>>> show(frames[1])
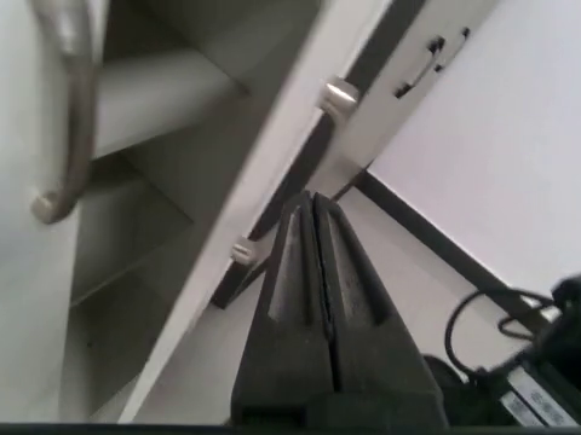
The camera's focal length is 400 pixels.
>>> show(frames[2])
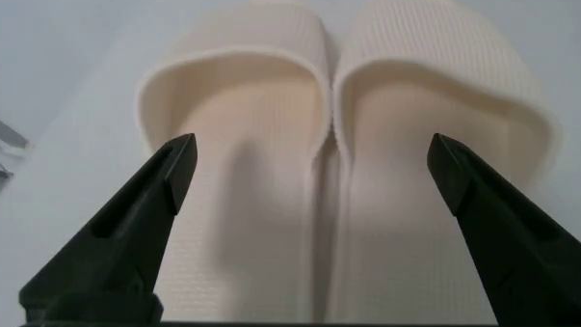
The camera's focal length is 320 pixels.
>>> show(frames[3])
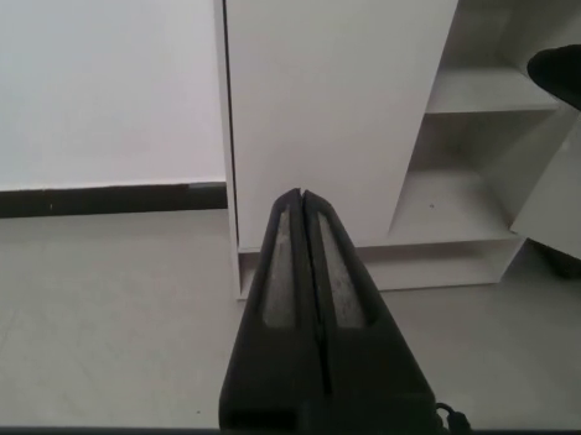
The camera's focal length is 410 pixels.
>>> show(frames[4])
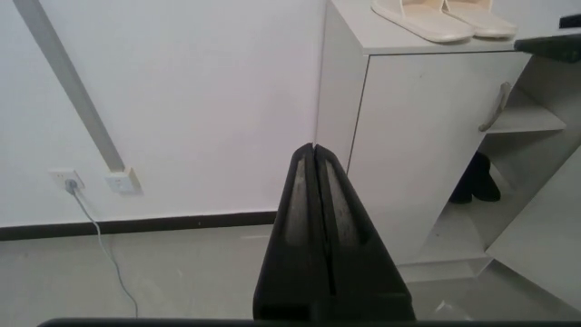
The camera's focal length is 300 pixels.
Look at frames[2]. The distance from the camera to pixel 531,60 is 22 cm.
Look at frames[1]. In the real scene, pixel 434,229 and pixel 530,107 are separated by 38 cm, point to point.
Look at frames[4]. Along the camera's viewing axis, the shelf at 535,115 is 58 cm out.
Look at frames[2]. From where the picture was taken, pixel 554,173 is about 19 cm away.
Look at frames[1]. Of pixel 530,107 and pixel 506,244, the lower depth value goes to pixel 530,107.
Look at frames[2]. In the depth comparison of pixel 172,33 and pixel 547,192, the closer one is pixel 547,192.
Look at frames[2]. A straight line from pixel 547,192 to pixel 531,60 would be 10 cm long.
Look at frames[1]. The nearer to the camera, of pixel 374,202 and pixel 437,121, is pixel 437,121.
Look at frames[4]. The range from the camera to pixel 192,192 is 83 cm.
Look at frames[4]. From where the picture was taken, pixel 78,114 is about 62 cm away.
